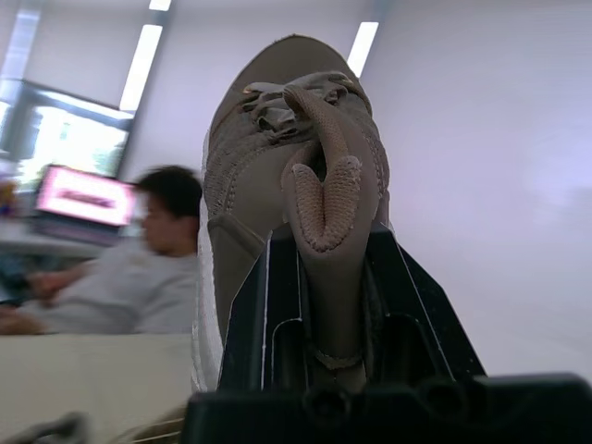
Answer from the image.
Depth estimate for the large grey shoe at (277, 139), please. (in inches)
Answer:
5 in
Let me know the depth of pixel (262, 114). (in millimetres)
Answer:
133 mm
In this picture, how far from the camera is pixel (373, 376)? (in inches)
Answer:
3 in
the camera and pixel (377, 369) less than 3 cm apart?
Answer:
nope
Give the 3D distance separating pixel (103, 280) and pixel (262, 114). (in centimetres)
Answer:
96 cm
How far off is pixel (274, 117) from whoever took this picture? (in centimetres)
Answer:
13 cm
